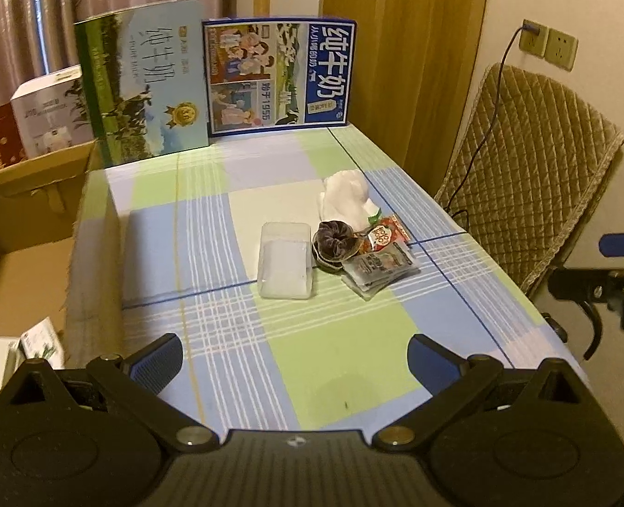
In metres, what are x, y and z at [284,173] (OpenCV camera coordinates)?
(-0.044, -0.127, 0.537)

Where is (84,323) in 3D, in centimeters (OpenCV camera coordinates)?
(-15.4, 4.8, 19.4)

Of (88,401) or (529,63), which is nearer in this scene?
(88,401)

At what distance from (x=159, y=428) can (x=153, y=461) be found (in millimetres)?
12

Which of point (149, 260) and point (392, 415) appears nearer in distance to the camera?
point (392, 415)

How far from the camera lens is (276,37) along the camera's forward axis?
1.712 feet

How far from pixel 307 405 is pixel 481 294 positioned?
0.246 meters

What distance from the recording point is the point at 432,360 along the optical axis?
112 millimetres

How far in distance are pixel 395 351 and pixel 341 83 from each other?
1.719ft

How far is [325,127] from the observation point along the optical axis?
26.67 inches

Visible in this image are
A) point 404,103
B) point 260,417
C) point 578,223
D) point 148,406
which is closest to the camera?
point 148,406

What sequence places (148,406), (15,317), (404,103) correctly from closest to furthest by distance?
(148,406) → (15,317) → (404,103)

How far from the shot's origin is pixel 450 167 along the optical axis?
0.949m

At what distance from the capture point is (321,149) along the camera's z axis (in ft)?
1.990

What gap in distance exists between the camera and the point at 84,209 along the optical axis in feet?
0.811

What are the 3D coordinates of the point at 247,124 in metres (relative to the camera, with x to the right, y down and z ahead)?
(-0.122, -0.249, 0.623)

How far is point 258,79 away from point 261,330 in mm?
464

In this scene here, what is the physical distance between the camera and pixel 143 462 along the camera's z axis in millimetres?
48

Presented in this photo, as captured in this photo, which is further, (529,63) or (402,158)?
(402,158)

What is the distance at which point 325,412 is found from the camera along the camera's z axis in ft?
0.886

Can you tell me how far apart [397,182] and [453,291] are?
0.228m

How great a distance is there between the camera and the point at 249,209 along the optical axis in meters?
0.465

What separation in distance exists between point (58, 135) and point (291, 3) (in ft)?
2.057
